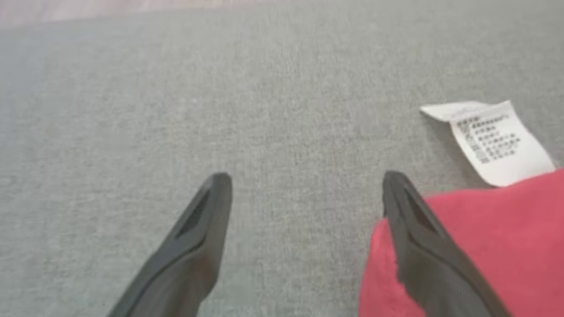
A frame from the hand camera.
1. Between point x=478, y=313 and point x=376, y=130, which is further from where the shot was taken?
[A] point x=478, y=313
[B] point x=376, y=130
B
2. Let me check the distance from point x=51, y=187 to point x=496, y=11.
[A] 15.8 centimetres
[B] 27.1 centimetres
B
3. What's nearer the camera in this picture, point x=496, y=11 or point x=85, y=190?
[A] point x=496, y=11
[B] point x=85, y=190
B
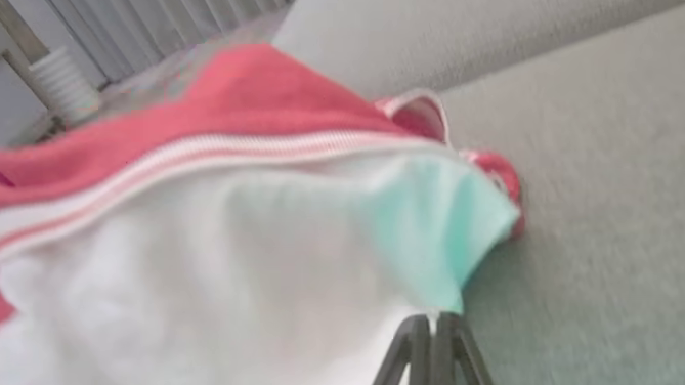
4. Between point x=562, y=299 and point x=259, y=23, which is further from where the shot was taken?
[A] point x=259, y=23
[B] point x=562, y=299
A
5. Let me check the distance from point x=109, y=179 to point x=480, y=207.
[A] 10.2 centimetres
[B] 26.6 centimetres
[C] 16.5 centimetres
A
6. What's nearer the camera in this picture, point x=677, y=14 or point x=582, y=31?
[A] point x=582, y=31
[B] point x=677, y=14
B
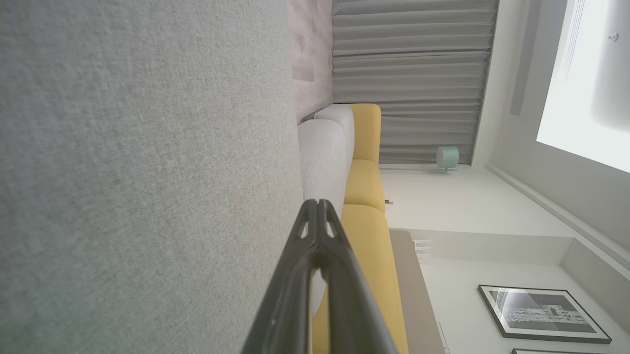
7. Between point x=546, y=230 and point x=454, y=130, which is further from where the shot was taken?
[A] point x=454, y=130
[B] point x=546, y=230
A
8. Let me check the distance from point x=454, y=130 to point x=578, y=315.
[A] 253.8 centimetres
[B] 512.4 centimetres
A
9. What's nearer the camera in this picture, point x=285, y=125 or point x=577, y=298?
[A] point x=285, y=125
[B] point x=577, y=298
A
